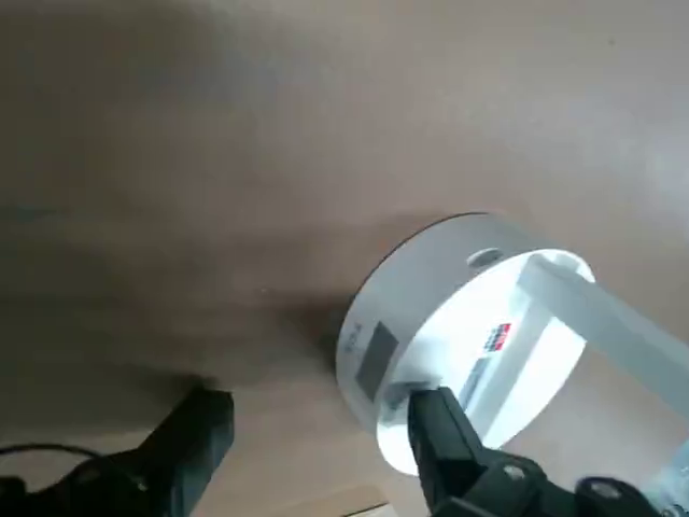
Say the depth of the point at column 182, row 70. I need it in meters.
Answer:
0.108 m
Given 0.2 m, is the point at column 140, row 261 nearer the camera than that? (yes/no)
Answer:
yes
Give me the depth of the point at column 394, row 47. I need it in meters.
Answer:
0.130 m
